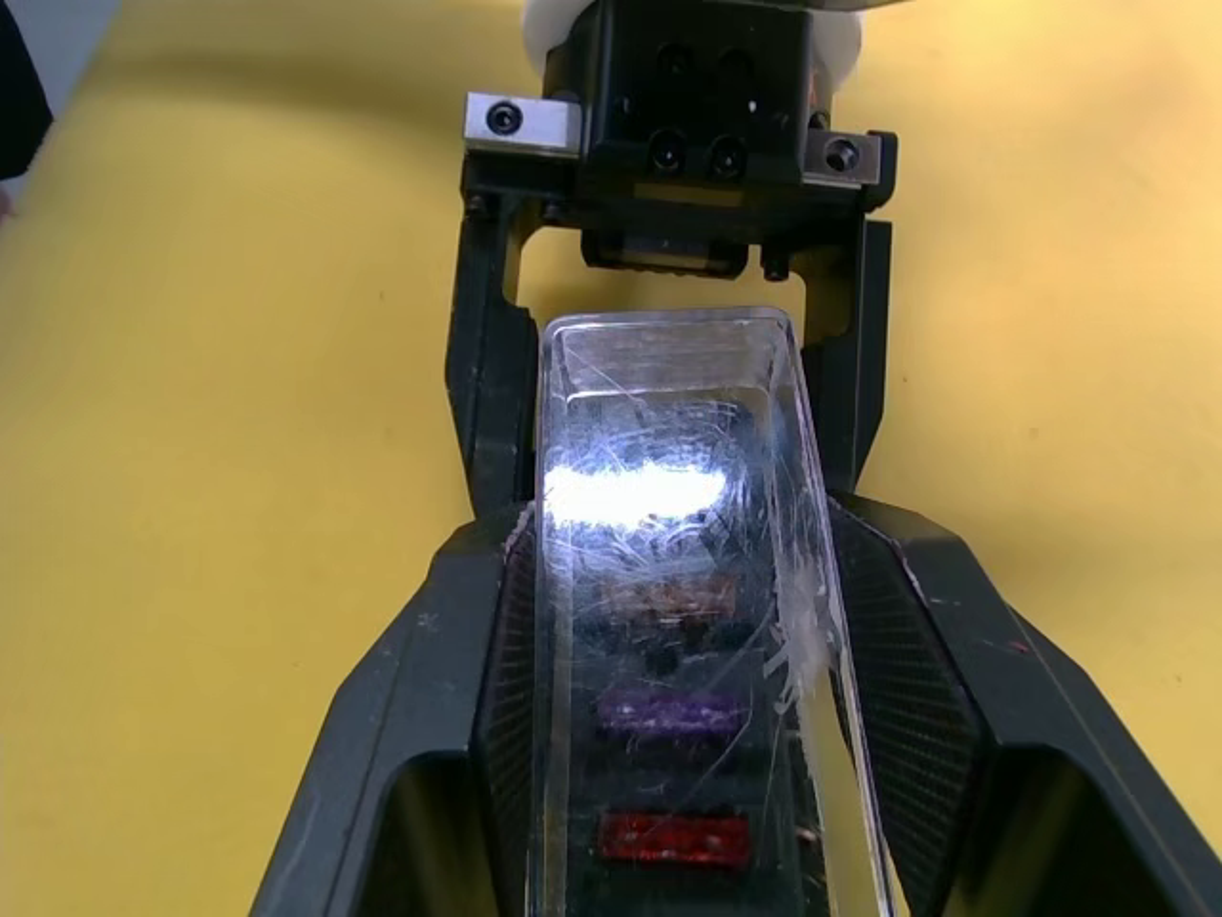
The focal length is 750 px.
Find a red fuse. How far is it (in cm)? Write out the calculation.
Location: (671, 833)
Endpoints: (600, 836), (749, 843)
Apparent span = √((749 - 600)² + (843 - 836)²) = 149 px
Real span ≈ 1.6 cm
Depth = focal length · real span / apparent span = 750 · 1.6 / 149 = 8.1 cm
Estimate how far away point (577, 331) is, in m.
0.106
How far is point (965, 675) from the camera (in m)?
0.060
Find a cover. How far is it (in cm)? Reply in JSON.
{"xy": [667, 574], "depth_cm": 9.2}
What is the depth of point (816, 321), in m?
0.141
